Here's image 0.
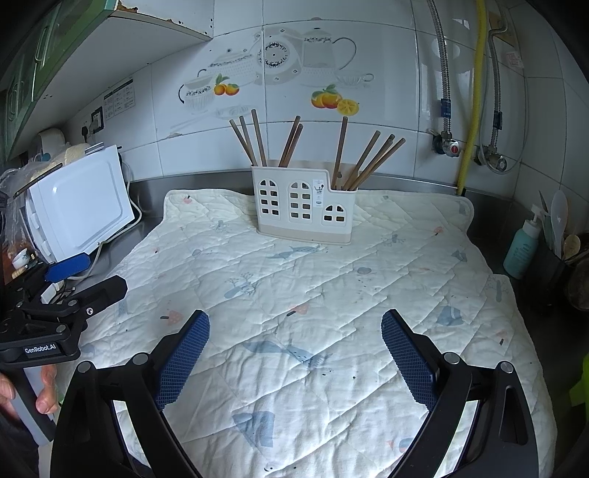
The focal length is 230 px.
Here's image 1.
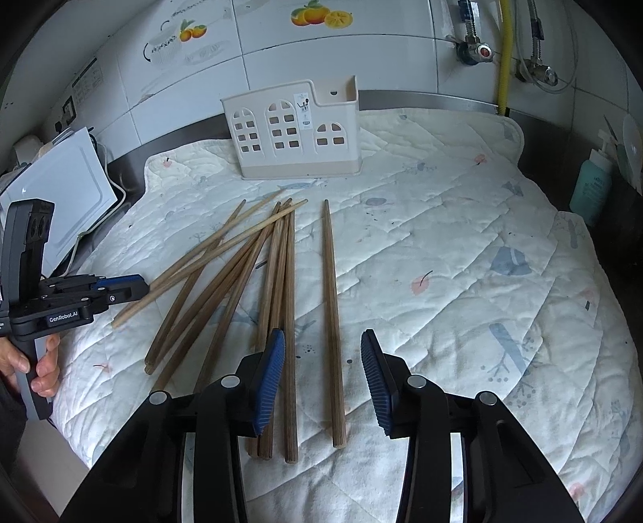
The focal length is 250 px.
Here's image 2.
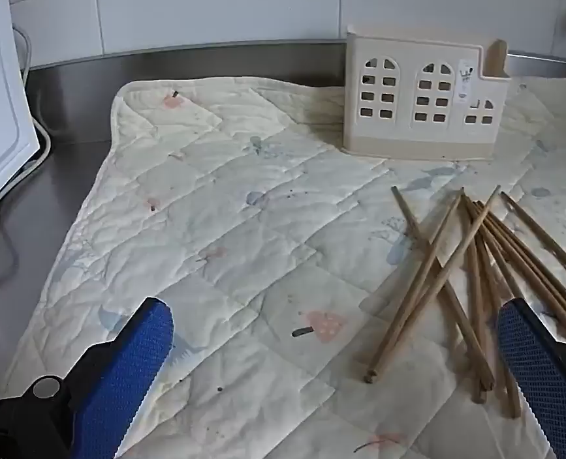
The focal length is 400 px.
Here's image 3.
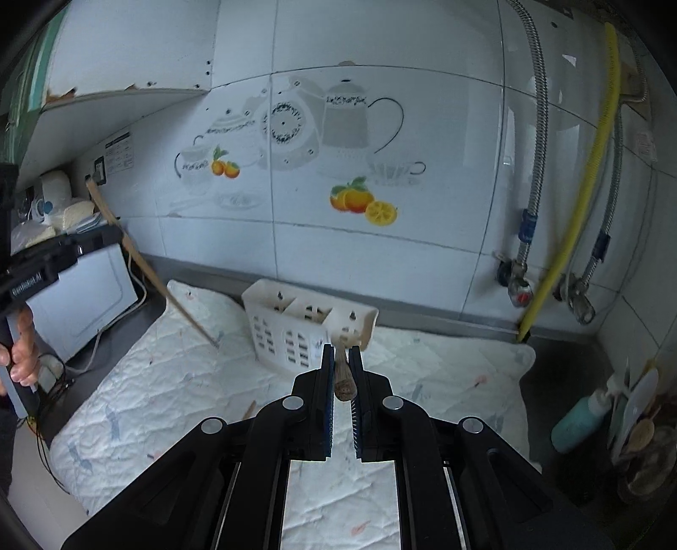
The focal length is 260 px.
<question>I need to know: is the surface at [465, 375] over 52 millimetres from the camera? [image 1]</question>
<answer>yes</answer>
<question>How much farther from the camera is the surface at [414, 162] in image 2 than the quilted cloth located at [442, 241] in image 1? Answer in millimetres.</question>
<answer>232</answer>
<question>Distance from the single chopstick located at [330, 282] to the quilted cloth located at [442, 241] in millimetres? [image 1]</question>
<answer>111</answer>
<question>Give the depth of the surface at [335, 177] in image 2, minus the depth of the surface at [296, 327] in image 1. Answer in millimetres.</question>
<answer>251</answer>
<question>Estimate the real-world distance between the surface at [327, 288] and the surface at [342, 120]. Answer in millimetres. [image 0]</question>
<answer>340</answer>
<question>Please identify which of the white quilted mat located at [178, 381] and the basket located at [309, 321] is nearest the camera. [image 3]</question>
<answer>basket</answer>
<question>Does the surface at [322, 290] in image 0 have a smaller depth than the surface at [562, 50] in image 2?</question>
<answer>yes</answer>
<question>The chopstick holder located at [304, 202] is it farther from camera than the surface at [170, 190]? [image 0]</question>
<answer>no</answer>
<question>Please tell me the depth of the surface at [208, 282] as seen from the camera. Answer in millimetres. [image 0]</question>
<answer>338</answer>
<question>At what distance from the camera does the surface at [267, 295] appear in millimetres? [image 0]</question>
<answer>314</answer>
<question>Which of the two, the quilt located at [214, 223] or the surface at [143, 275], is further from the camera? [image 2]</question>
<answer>quilt located at [214, 223]</answer>
